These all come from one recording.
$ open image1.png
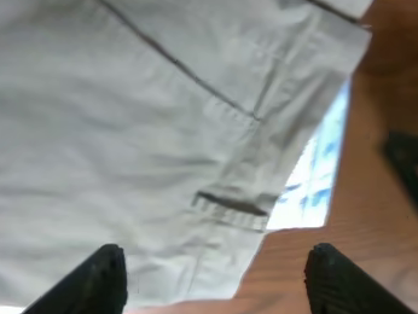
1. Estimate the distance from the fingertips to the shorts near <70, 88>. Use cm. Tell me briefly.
Something like 16.2 cm.
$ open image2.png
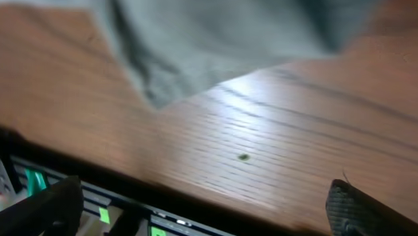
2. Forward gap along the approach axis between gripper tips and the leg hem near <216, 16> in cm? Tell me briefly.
About 9.8 cm.
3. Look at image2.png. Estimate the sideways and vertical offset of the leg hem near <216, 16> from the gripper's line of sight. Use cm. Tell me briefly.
Approximately 0.6 cm to the right and 5.3 cm up.
